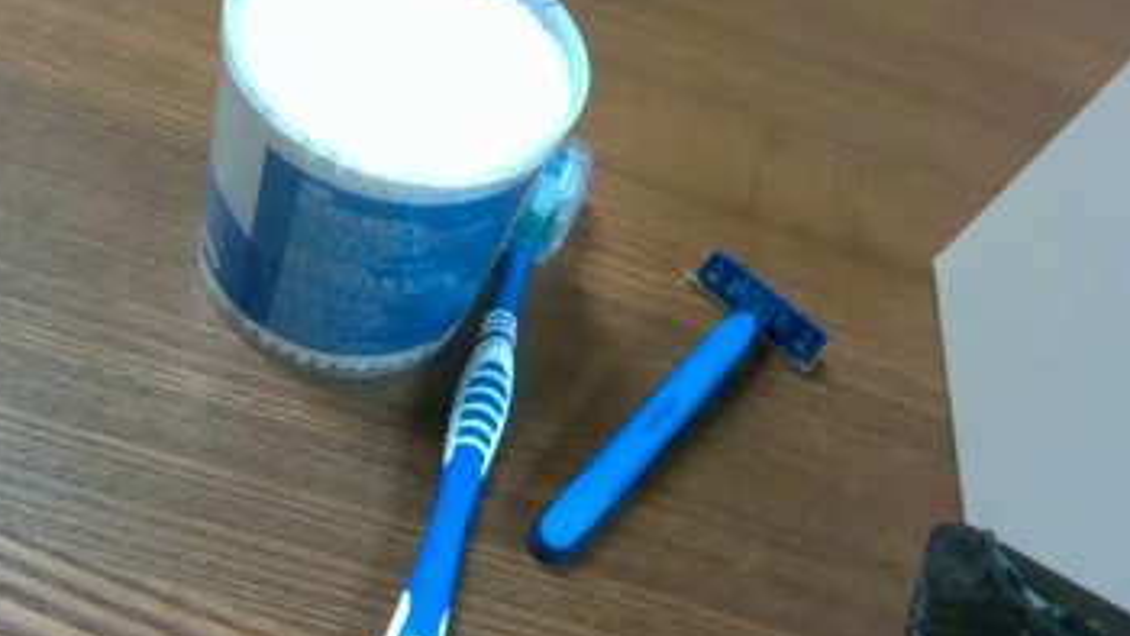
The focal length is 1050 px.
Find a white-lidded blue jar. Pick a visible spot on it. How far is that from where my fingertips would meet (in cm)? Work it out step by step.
Where the fingertips would meet: at (406, 577), depth ≈ 9.5 cm
White-lidded blue jar: at (343, 250), depth ≈ 22.4 cm
Ahead = object depth - fingertip depth = 22.4 - 9.5 = 12.9 cm
Right of the fingertips ≈ -1.5 cm
Down from the fingertips ≈ -2.4 cm
Straight-line distance = sqrt(ahead^2 + right^2 + down^2) = sqrt(12.9^2 + (-1.5)^2 + (-2.4)^2) = 13.2 cm
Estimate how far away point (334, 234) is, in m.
0.222
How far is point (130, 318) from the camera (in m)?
0.259
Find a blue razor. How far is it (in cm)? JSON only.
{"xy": [770, 318], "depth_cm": 29.9}
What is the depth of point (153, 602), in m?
0.216
